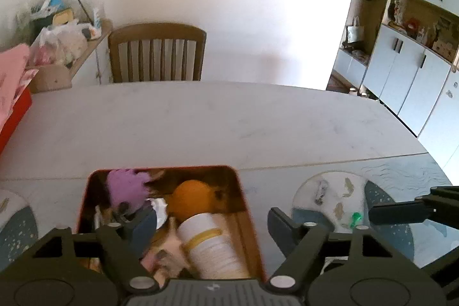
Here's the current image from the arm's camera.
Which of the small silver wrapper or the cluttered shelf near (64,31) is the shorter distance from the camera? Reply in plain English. In this photo, of the small silver wrapper and the cluttered shelf, the one closer to the camera is the small silver wrapper.
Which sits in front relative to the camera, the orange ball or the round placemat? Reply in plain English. In the comparison between the orange ball and the round placemat, the closer to the camera is the orange ball.
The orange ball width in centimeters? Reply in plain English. A grasp on the orange ball requires a jaw opening of about 4.1 cm.
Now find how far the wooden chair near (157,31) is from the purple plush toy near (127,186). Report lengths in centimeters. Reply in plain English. In the real scene, the purple plush toy and the wooden chair are separated by 96.2 cm, point to point.
